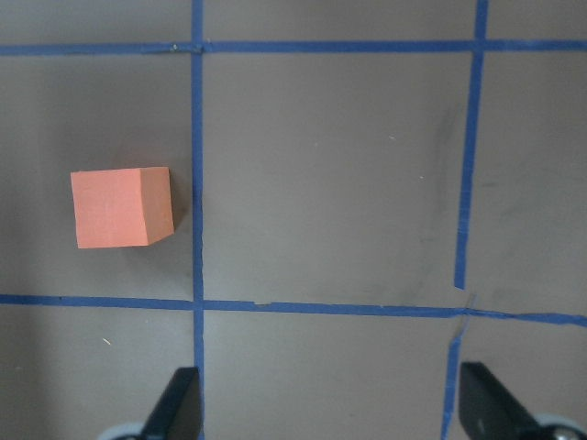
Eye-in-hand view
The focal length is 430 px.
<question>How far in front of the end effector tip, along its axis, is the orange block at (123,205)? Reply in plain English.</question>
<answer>Along the gripper's pointing direction, the orange block at (123,205) lies ahead of the fingertips by 0.181 meters.</answer>
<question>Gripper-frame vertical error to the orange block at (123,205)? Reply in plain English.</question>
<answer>In the gripper frame, the vertical correction needed to align with the orange block at (123,205) is 0.052 meters up.</answer>
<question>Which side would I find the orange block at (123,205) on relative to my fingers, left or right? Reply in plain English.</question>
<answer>To reach the orange block at (123,205), the hand has to go left.</answer>
